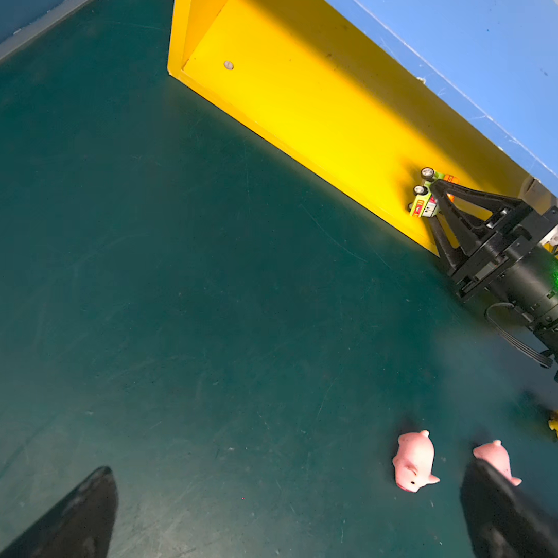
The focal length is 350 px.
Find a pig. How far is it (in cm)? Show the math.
Position in the image: (415, 453)
Endpoints: (394, 466), (433, 458)
Size in the image = sqrt((433 - 394)^2 + (466 - 458)^2) = 40 px
Physical size: about 3.4 cm
Distance = focal length * physical size / size in the image = 350 * 3.4 / 40 = 29.8 cm
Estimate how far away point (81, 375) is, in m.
0.233
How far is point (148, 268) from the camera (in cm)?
26.4
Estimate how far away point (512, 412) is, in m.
0.384
